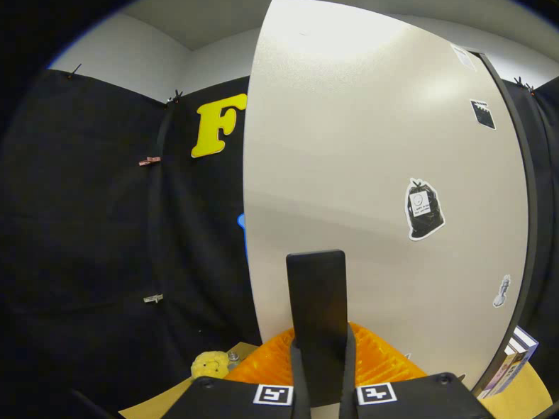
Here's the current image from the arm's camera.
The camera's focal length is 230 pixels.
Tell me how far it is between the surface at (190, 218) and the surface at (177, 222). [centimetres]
Roughly 7 cm in a straight line.

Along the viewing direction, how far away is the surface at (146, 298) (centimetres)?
The surface at (146, 298) sits about 75 cm away.

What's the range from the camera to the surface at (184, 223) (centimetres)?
86 cm or so.

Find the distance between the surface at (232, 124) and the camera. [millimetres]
Roughly 846 mm.

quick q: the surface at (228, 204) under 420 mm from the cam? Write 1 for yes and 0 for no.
0

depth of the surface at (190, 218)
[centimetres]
Approximately 86 cm.

